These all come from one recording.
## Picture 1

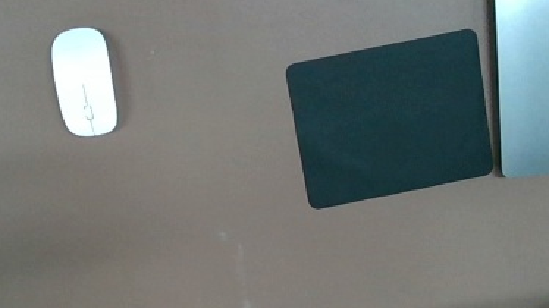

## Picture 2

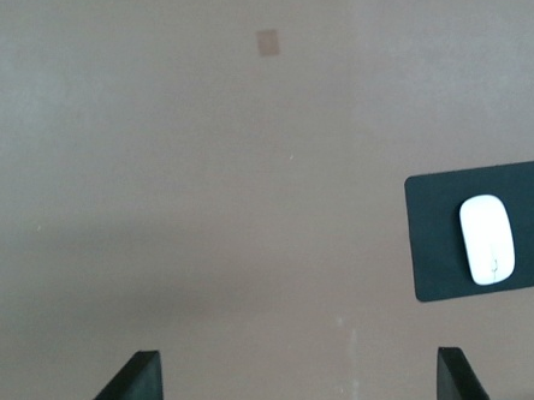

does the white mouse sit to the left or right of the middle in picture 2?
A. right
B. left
A
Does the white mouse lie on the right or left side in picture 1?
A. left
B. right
A
